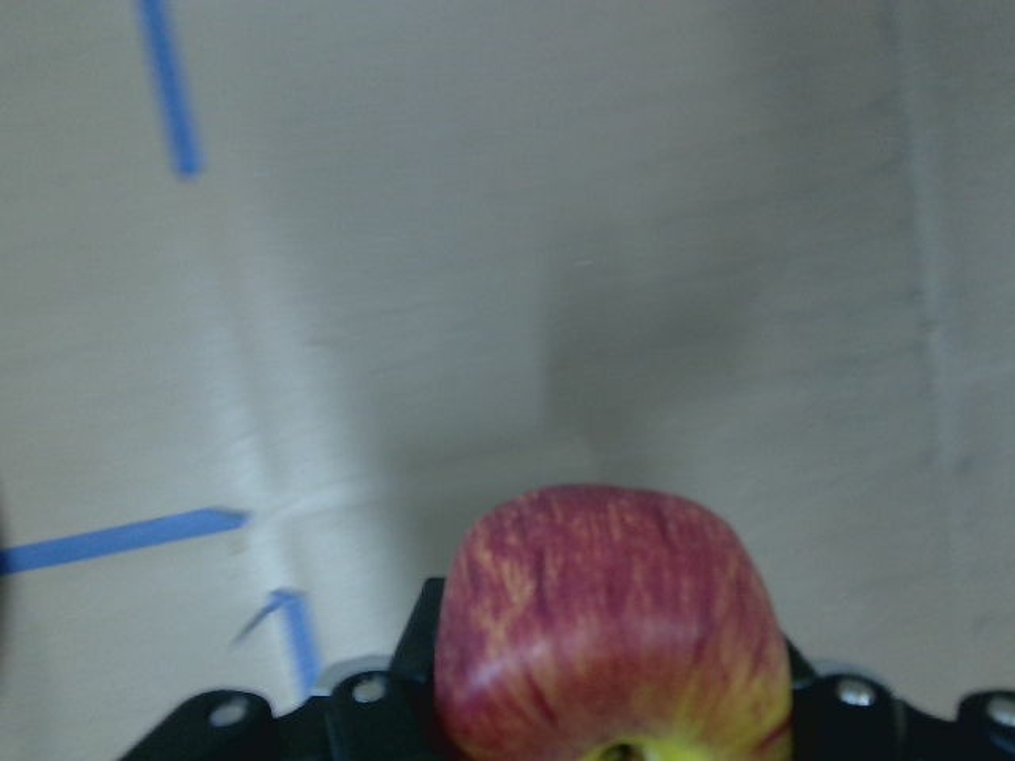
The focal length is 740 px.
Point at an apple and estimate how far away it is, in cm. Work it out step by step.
Position in the image: (608, 630)
Edges: (440, 623), (776, 623)
Apparent span = 776 − 440 = 336 px
True span ≈ 5.1 cm
Distance = focal length × true span ÷ apparent span = 740 × 5.1 ÷ 336 = 11.2 cm
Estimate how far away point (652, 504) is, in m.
0.123
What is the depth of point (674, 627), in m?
0.104
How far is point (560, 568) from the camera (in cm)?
11.0
